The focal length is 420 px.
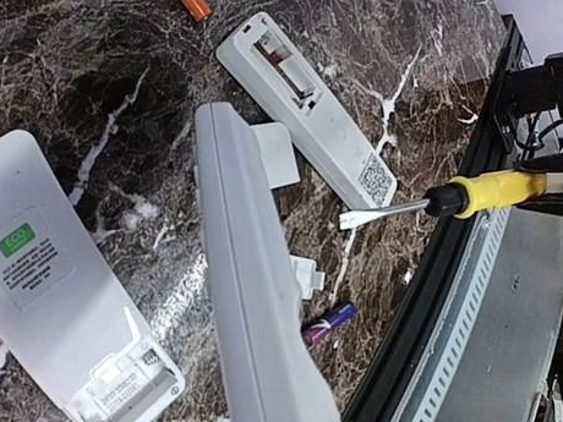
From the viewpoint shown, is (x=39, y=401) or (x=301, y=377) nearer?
(x=301, y=377)

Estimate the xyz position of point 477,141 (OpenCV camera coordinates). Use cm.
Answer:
(22.0, -7.9, 43.2)

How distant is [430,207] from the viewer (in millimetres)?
171

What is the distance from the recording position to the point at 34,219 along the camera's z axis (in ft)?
0.464

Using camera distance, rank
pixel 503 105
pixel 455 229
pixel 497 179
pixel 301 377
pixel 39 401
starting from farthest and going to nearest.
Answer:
pixel 503 105 > pixel 455 229 > pixel 497 179 > pixel 39 401 > pixel 301 377

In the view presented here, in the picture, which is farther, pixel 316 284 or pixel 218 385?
pixel 316 284

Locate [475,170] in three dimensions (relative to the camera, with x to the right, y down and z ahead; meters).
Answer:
(0.209, -0.044, 0.420)

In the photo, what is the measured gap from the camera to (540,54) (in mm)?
636

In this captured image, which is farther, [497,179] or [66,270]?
[497,179]

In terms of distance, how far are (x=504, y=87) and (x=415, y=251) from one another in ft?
1.021

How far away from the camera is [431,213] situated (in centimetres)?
17.2

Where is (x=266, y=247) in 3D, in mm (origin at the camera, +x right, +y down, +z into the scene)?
(-3, 7, 81)

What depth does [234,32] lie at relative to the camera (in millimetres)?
213

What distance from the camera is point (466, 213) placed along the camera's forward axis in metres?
0.176

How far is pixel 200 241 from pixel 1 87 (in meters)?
0.121

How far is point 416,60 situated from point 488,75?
0.629 feet

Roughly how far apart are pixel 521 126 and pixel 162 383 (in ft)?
1.854

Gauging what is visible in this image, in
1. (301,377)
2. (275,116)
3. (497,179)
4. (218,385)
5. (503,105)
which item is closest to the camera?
(301,377)

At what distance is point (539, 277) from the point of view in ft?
1.829

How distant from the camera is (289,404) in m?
0.063

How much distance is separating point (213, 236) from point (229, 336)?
0.021 m

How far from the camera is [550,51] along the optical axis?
0.619 metres

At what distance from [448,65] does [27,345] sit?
1.421ft
